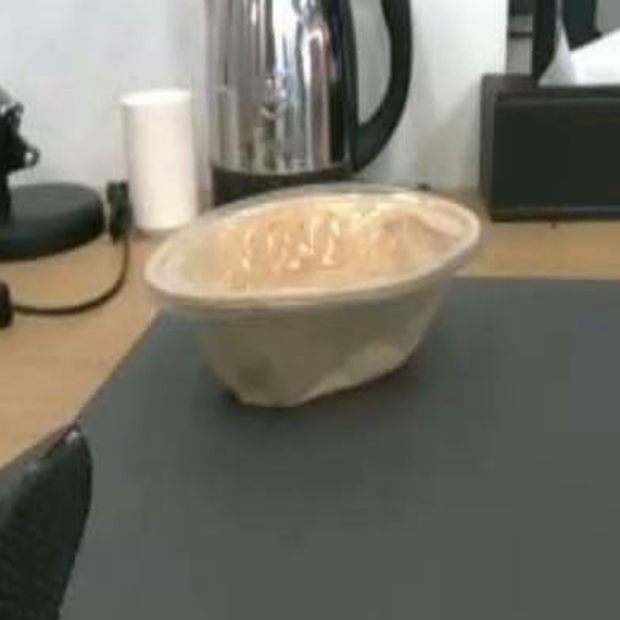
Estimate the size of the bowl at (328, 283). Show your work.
Physical span ≈ 16.9 cm
Opposite edges: (197, 325), (480, 235)
Apparent span = √((480 − 197)² + (325 − 235)²) = 297 px
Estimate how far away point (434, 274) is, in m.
0.400
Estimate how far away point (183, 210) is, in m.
0.735
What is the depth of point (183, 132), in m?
0.725
